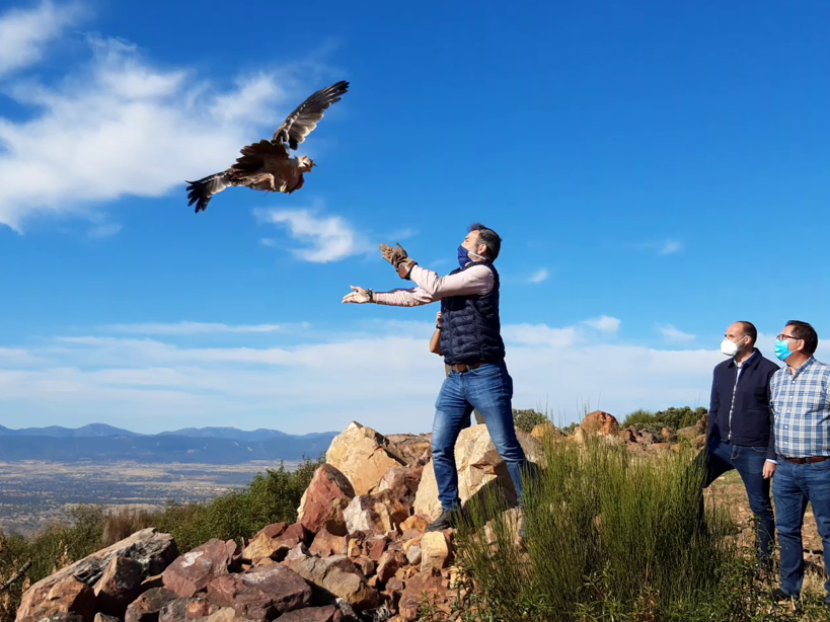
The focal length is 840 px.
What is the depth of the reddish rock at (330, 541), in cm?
681.8
